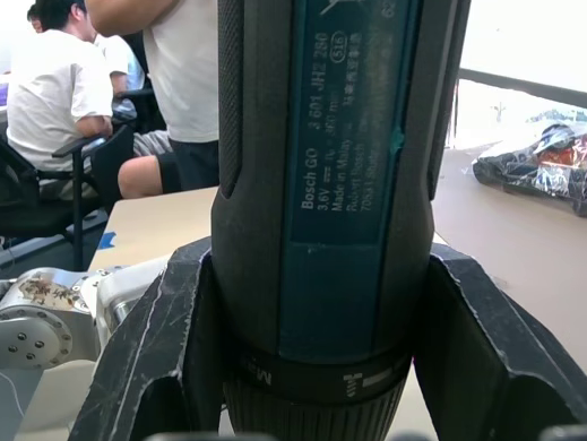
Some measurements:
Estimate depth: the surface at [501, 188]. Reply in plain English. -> Looking through the camera, the surface at [501, 188] is about 59.0 cm away.
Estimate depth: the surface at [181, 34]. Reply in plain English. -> Looking through the camera, the surface at [181, 34] is about 88.7 cm away.
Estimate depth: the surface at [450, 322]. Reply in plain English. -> Looking through the camera, the surface at [450, 322] is about 6.8 cm away.
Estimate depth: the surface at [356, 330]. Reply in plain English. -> Looking through the camera, the surface at [356, 330] is about 7.0 cm away.
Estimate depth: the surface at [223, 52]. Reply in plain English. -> Looking through the camera, the surface at [223, 52] is about 6.1 cm away.
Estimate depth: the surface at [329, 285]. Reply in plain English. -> Looking through the camera, the surface at [329, 285] is about 6.5 cm away.
